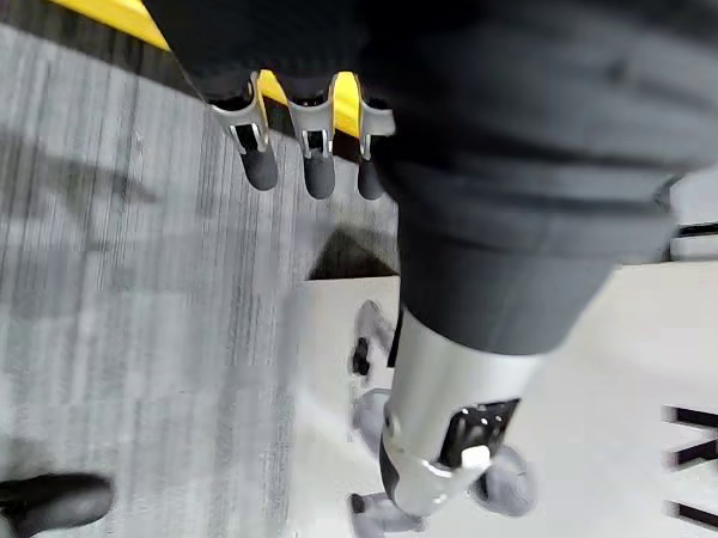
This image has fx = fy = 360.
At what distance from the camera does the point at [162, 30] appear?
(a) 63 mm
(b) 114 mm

a

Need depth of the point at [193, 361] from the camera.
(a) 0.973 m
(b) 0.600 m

b

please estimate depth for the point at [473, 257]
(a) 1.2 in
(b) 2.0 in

b

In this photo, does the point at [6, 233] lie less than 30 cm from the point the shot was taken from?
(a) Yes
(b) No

b

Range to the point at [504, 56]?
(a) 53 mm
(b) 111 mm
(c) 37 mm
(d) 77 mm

c

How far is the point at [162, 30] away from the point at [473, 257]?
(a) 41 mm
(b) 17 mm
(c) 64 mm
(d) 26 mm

c

